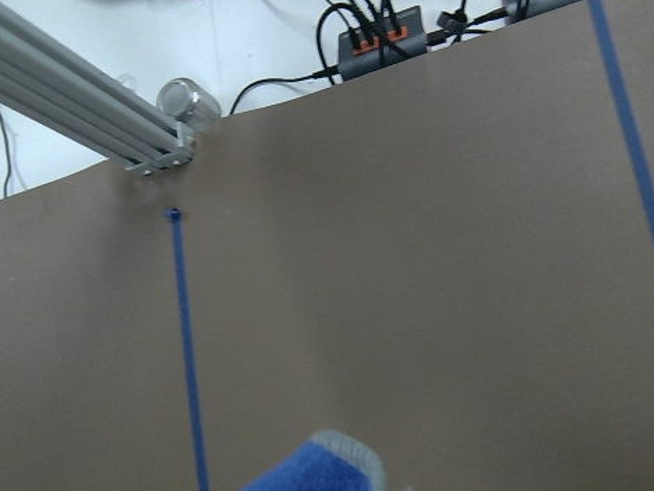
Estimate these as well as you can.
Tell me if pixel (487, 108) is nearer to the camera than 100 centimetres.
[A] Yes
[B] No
A
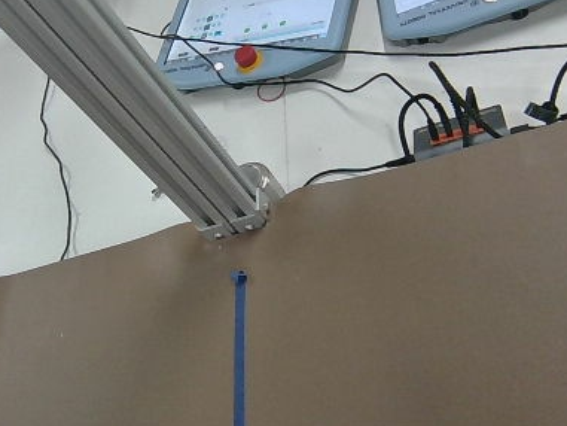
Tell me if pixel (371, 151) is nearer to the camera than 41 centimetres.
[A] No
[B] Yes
A
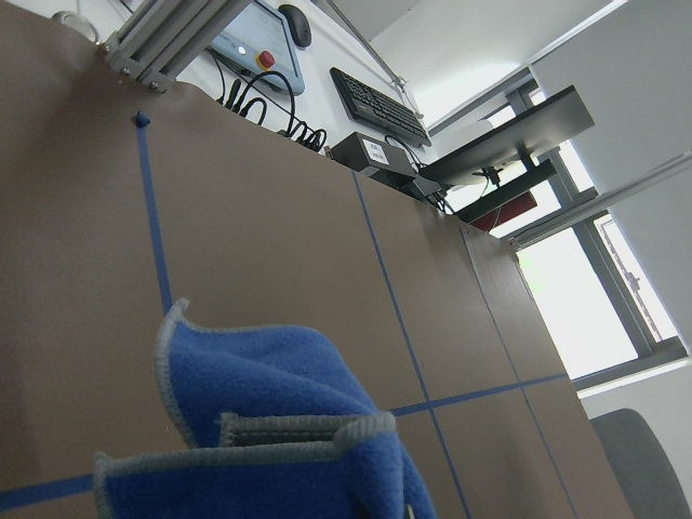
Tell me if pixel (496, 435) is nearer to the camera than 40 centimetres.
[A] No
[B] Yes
A
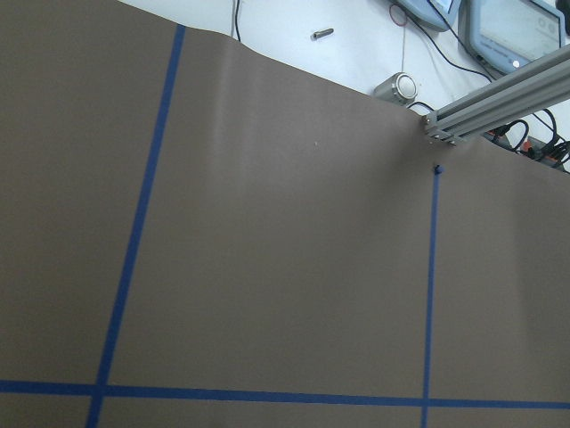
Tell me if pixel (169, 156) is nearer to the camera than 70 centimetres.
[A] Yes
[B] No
A
